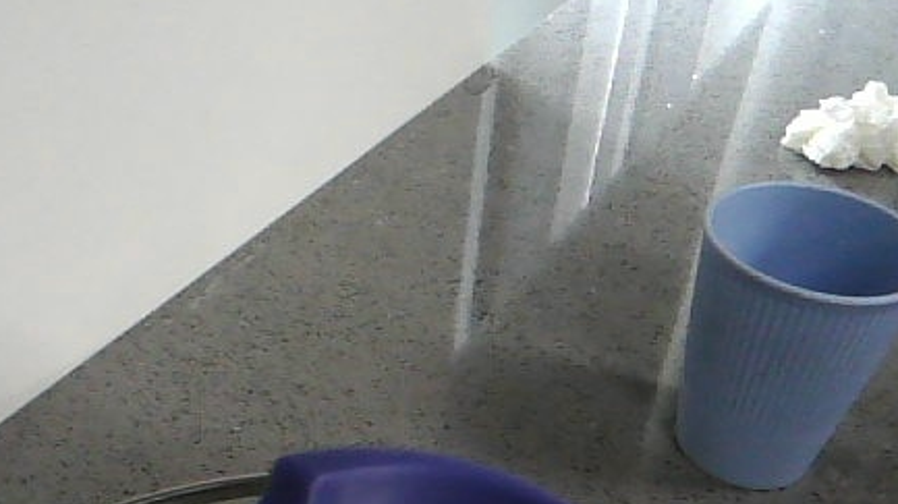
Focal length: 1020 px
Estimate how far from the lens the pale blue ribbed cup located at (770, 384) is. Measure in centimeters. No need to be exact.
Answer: approx. 39 cm
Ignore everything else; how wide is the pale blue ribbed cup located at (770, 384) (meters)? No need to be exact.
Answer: approx. 0.07 m
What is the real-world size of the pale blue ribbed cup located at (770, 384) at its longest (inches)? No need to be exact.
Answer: approx. 5 in
